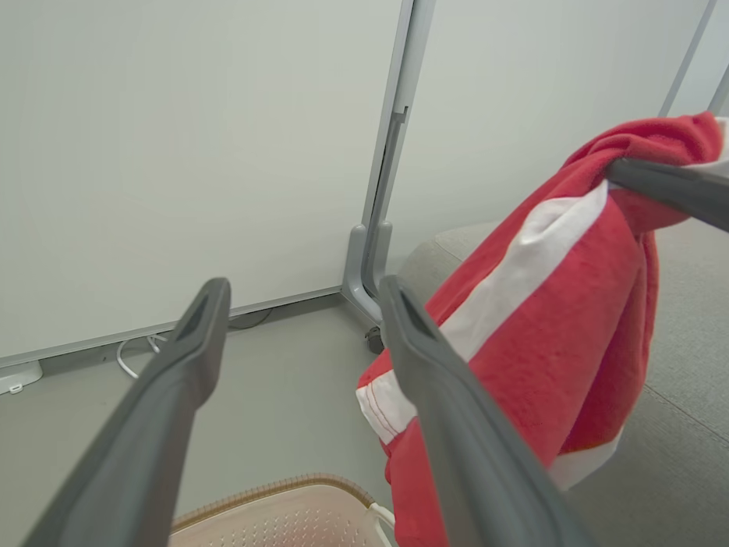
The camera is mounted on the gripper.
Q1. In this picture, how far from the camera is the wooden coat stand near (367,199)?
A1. no wooden coat stand in view

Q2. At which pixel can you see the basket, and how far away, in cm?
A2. (288,522), 44.1 centimetres

